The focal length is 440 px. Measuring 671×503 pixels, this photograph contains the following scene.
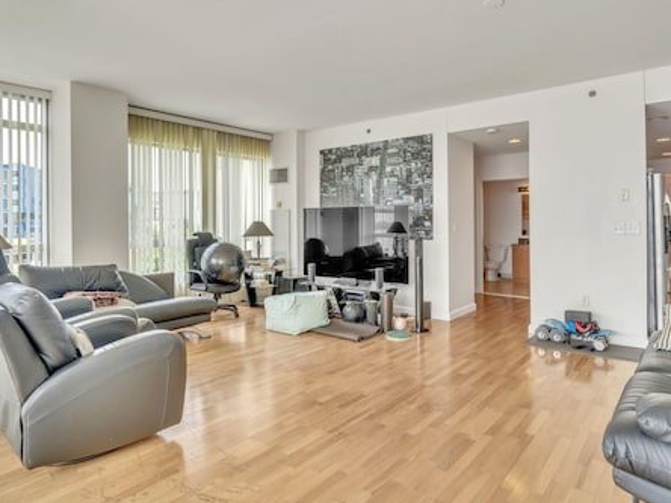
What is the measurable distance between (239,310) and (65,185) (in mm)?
2784

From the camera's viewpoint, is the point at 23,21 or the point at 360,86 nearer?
the point at 23,21

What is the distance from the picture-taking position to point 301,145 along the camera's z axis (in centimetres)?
728

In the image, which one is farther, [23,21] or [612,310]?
[612,310]

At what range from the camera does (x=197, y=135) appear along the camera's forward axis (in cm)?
654

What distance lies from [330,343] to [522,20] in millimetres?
3443

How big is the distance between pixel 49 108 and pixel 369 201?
416cm

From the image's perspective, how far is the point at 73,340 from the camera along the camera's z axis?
2517 mm

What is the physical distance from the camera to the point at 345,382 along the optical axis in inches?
140

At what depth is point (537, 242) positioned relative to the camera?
5.00 meters

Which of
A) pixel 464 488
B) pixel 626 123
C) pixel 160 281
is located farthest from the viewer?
pixel 160 281

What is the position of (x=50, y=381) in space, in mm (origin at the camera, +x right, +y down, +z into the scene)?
(-1412, 639, 2278)

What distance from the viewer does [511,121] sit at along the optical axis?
5.12 metres

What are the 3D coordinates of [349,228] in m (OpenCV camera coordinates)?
(0.20, -0.32, 5.97)

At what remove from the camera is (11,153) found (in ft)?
16.0

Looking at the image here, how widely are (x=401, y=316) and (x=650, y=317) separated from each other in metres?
2.68

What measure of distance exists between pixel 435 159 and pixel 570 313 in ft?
8.18

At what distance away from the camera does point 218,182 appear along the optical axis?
22.5ft

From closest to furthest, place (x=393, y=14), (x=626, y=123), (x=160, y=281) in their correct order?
(x=393, y=14) < (x=626, y=123) < (x=160, y=281)

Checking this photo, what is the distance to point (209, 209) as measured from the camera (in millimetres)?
6671

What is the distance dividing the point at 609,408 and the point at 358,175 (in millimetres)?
4461

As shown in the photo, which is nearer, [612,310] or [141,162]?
[612,310]

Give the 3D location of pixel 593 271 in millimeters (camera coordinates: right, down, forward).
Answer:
(2745, 200, 4646)
